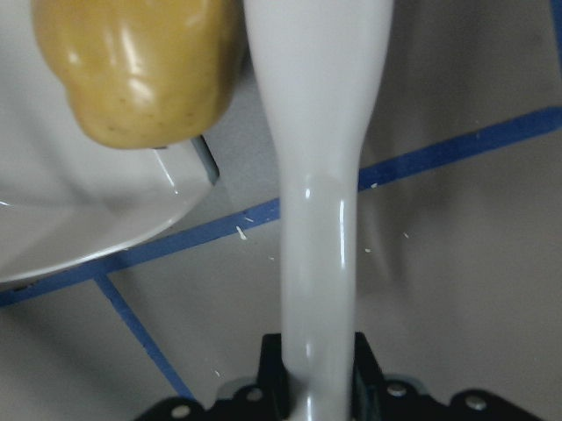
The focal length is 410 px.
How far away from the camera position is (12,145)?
0.638 ft

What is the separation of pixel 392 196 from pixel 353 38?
8.7 cm

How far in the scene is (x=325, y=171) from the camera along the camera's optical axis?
11.5 cm

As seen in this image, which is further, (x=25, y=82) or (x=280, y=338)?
(x=25, y=82)

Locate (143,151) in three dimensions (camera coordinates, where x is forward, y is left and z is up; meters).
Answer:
(0.183, 0.062, 0.027)

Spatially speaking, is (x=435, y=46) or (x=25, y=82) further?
(x=25, y=82)

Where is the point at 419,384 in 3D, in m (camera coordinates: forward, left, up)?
(0.117, -0.039, -0.050)

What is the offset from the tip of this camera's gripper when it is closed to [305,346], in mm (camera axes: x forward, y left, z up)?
(-37, 5, 17)

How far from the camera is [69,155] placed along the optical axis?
191 mm

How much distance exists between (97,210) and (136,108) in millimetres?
91

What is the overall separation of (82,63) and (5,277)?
105mm

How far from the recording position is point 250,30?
0.365ft

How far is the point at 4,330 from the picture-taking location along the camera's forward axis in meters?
0.27

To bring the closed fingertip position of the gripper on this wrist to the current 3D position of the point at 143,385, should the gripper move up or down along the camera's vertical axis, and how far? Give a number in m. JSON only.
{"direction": "down", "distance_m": 0.057}

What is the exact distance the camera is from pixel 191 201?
0.18 m

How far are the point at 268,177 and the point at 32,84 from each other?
111mm

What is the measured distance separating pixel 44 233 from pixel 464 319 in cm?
20.9

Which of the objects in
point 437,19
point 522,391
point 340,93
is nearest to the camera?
point 340,93

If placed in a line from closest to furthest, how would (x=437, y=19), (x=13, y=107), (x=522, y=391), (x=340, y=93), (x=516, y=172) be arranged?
1. (x=340, y=93)
2. (x=437, y=19)
3. (x=516, y=172)
4. (x=13, y=107)
5. (x=522, y=391)

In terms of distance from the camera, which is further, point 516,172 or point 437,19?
point 516,172

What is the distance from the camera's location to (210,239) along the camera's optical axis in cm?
20.4

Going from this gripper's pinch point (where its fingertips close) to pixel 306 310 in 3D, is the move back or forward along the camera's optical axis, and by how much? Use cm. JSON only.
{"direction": "back", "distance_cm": 3.9}

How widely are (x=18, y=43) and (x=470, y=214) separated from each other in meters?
0.20

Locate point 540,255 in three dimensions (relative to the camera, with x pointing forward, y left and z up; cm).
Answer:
(17.9, -11.4, -1.9)

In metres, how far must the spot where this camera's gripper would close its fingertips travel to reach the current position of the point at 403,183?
0.08

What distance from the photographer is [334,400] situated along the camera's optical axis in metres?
0.13

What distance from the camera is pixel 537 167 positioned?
16.2cm
